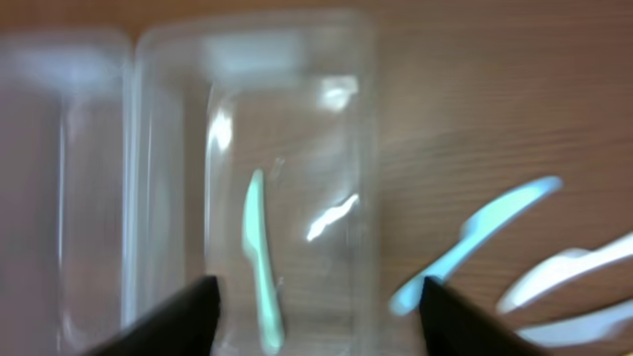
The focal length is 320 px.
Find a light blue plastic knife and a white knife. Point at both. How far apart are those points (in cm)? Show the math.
Light blue plastic knife: pixel (493, 217), depth ≈ 30.7 cm
White knife: pixel (568, 265), depth ≈ 29.2 cm
Offset across the image ≈ 7.5 cm
Depth offset = 30.7 - 29.2 = 1.5 cm
Total distance = √(offset across the image² + depth offset²) = √(7.5² + 1.5²) = 7.6 cm
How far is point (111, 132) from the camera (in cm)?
39.4
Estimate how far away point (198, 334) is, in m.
0.074
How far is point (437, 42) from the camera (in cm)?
32.9
